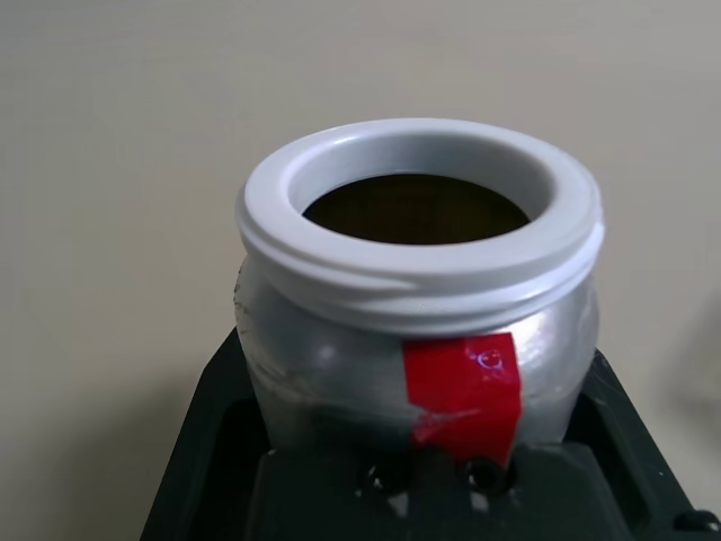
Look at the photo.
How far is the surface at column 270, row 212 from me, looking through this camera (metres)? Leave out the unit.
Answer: 0.069
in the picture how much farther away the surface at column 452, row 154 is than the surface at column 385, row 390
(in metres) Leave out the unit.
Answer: 0.031
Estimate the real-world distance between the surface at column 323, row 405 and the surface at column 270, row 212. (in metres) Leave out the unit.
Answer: 0.031
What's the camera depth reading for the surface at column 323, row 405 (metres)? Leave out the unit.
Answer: 0.065
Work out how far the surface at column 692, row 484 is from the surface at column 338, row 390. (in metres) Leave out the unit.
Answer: 0.143
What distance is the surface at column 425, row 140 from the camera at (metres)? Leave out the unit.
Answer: 0.093
